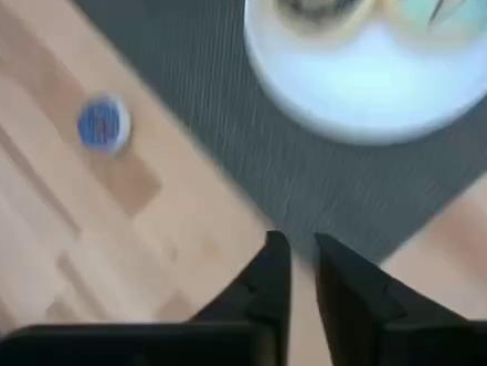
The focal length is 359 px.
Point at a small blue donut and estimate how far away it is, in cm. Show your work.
Location: (103, 124)
Edge pixels: (96, 150), (114, 97)
Span in the image = sqrt((114 - 96)**2 + (150 - 97)**2) = 56 px
Physical span ~ 4.9 cm
Depth = focal length * physical span / span in the image = 359 * 4.9 / 56 = 31.4 cm
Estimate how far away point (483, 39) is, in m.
0.249
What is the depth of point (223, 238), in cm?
30.2
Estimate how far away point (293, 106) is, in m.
0.269
